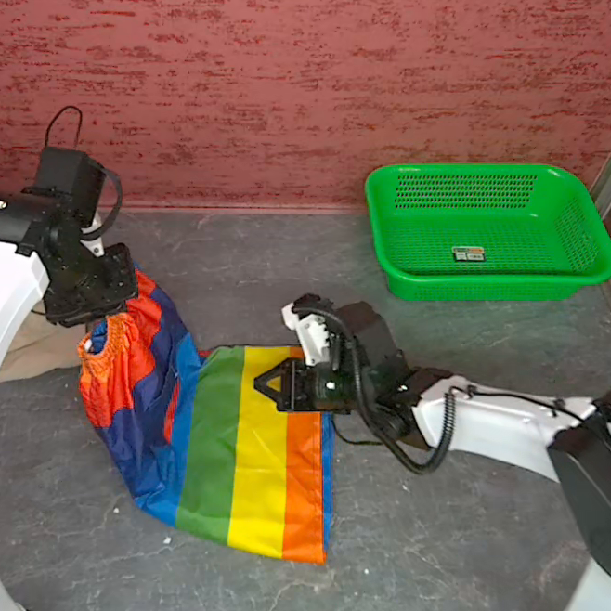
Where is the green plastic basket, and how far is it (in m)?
(526, 233), 1.212 m
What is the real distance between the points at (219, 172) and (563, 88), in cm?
58.1
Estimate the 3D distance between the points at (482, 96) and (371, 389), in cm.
59.5
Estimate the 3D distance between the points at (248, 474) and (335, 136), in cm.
57.7
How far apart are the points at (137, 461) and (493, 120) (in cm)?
79.0
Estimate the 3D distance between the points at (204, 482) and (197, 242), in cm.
46.3
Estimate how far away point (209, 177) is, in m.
1.21
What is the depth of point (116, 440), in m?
0.80
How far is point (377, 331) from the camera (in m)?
0.74
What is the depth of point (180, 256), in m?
1.18
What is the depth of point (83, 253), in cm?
65.4
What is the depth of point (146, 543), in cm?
85.9
